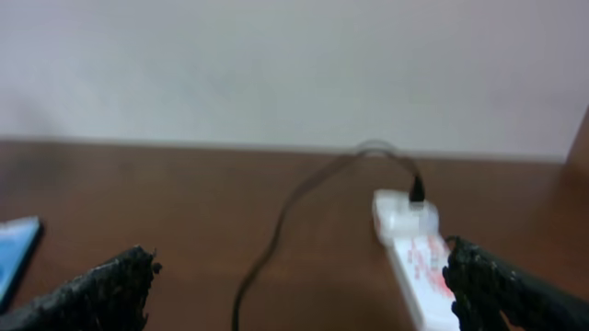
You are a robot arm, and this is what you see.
The axial distance from the jaws to the phone is 9.0 inches.
The lateral correction needed for the phone is to the left.
